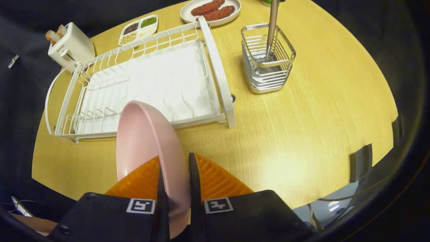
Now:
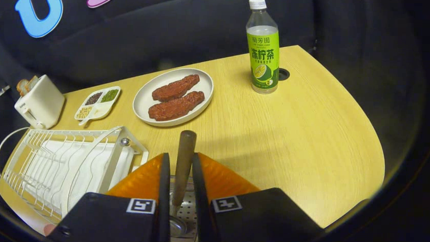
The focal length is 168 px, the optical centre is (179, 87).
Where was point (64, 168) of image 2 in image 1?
[130, 85]
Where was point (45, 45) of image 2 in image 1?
[63, 0]
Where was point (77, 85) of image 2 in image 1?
[102, 28]
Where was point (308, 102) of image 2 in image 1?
[301, 13]
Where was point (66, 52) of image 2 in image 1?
[89, 0]
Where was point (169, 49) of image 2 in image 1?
out of view
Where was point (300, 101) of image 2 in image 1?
[296, 13]
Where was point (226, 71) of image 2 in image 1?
out of view
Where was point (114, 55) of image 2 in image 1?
out of view
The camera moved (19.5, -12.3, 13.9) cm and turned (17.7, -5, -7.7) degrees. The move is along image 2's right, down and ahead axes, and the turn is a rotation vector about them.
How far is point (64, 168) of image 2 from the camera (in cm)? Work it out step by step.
Match in image 1: (130, 85)
Lens distortion: too large to triangulate
Depth: about 29.5 cm
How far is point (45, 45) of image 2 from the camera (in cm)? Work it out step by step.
Match in image 1: (63, 0)
Lens distortion: too large to triangulate
Depth: about 57.0 cm
